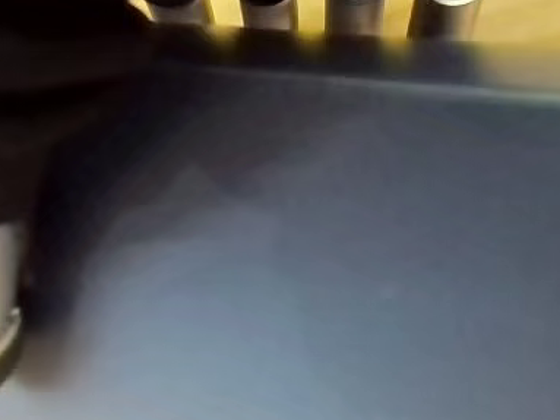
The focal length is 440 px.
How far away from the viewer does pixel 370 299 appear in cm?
6.9

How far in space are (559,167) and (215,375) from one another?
0.064 m

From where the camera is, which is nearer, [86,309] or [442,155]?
[442,155]

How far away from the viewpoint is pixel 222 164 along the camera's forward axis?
0.064m

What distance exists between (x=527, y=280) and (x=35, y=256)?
7.5 centimetres

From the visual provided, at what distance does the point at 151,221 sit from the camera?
0.226 feet

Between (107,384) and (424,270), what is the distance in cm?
6.3

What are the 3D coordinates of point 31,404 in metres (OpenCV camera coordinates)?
(-0.049, 0.038, 0.091)

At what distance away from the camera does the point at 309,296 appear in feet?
0.230

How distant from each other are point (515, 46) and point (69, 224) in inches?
2.84

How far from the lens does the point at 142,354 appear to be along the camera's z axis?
0.081 metres

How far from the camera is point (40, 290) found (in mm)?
76

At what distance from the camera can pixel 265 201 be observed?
0.212 feet

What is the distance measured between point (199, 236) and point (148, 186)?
0.011 metres

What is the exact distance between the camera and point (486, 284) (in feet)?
0.212

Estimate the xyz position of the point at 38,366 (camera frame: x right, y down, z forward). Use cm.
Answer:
(-4.5, 2.9, 8.5)

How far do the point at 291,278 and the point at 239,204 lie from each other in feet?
0.047

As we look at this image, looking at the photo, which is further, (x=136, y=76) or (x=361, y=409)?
(x=361, y=409)

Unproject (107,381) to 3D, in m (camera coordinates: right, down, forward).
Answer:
(-0.032, 0.032, 0.086)

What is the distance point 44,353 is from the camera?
0.272 ft
